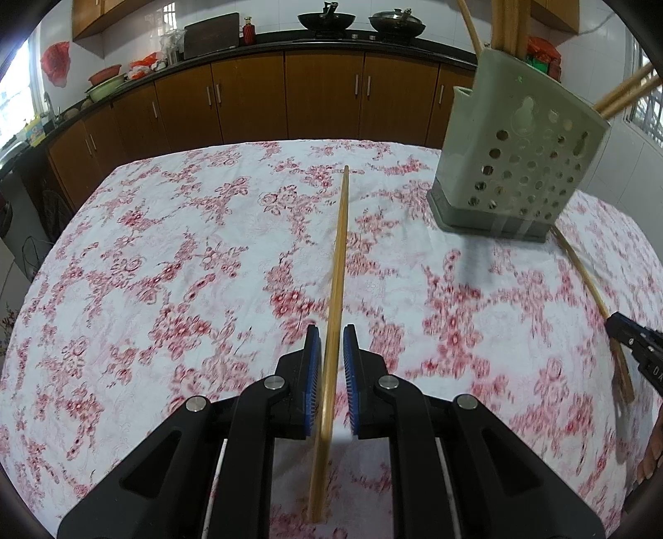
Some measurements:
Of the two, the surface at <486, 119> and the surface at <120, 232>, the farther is the surface at <120, 232>.
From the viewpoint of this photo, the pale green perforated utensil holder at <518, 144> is 5 inches away.
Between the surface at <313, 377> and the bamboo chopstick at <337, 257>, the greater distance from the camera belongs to the bamboo chopstick at <337, 257>.
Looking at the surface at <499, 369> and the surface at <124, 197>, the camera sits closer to the surface at <499, 369>.
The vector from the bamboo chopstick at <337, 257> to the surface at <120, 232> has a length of 8 inches.
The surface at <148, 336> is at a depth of 5 inches.
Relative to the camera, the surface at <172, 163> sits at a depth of 10 inches.
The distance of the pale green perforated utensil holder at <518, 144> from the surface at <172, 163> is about 14 inches.
